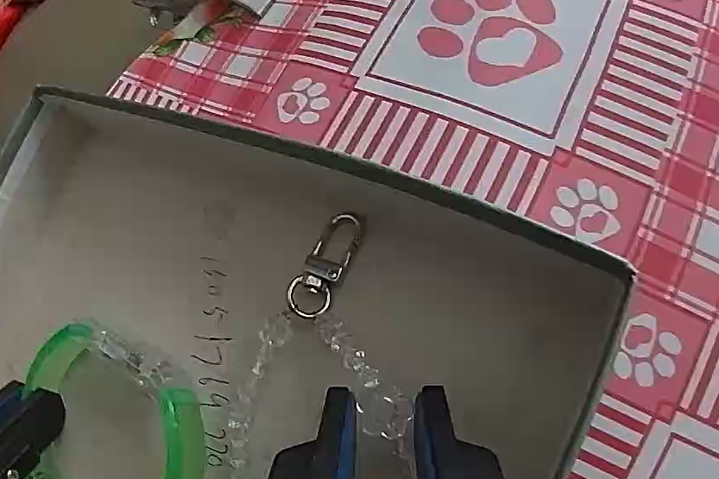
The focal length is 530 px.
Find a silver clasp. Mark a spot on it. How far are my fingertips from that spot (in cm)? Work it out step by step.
Where the fingertips would meet: at (385, 416), depth: about 12.9 cm
Silver clasp: at (324, 272), depth: about 14.6 cm
Forward = object depth - fingertip depth = 14.6 - 12.9 = 1.7 cm
Right of the fingertips: about -1.6 cm
Down from the fingertips: about -3.6 cm
Total distance = sqrt(forward^2 + right^2 + down^2) = sqrt(1.7^2 + (-1.6)^2 + (-3.6)^2) = 4.3 cm
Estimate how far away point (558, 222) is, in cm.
13.9
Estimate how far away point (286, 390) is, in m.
0.141
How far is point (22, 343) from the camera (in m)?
0.179
